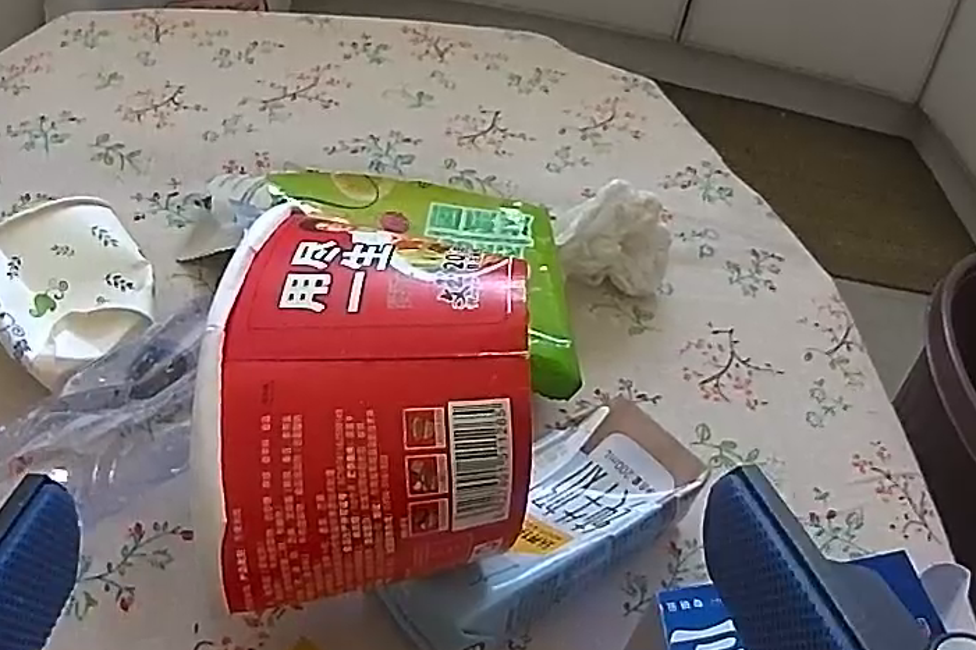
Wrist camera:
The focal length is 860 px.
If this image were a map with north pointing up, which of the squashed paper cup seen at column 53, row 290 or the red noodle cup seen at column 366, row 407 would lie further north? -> The squashed paper cup
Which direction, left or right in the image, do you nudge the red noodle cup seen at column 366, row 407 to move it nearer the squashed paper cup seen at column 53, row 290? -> Left
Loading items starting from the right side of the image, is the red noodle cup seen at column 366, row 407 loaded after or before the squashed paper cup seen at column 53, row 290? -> Before
